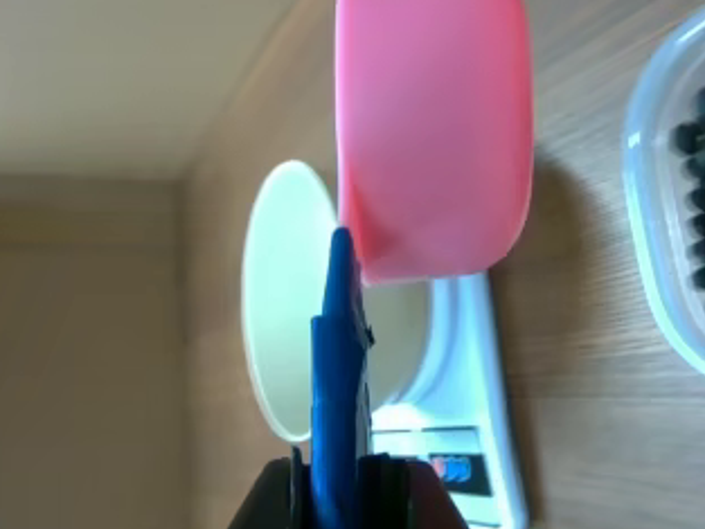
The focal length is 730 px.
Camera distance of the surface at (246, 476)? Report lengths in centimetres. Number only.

87.4

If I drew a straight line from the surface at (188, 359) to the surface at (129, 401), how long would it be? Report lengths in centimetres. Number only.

10.9

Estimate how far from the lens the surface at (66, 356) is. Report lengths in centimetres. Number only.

111.7

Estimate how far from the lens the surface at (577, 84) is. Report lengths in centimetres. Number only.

35.9

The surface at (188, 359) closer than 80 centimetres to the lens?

no

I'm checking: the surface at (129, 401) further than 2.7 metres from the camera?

no

